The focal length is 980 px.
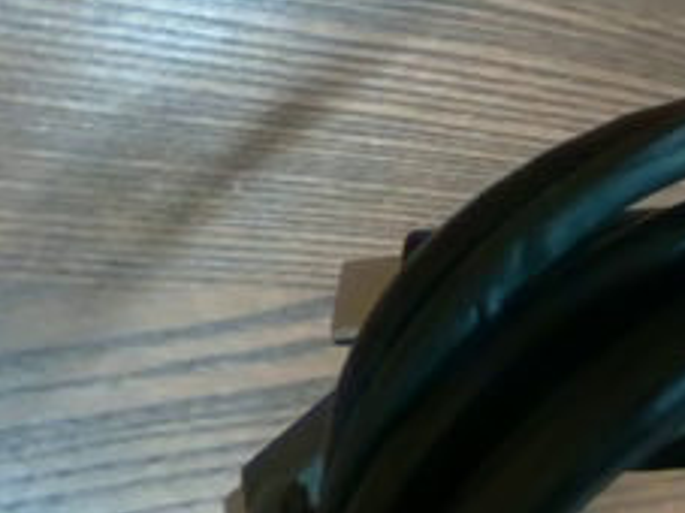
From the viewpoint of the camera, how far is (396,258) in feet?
0.969

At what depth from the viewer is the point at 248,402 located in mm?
291

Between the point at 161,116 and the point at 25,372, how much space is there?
7.8 cm

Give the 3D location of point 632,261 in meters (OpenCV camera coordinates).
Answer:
(0.024, 0.000, 0.079)

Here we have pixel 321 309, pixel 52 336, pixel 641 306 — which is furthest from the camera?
pixel 321 309

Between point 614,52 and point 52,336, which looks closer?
point 52,336

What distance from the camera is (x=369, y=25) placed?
0.280 m

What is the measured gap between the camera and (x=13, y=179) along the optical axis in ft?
0.851

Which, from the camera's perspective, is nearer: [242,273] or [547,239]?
[547,239]

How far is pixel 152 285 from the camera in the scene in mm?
276

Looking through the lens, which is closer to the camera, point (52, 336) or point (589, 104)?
point (52, 336)

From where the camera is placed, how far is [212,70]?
269mm

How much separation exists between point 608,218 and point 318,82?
204 mm

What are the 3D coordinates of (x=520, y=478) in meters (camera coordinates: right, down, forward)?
(0.014, 0.017, 0.075)

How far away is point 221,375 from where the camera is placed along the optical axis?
0.287m

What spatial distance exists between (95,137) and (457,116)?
0.106m

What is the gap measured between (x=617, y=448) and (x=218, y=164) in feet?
0.696

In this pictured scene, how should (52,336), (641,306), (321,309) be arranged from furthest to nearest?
(321,309), (52,336), (641,306)

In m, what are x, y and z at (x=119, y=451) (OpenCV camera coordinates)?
(-0.062, 0.054, 0.282)

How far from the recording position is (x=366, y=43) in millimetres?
281

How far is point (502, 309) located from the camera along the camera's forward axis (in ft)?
0.265

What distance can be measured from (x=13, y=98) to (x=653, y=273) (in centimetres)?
21.2
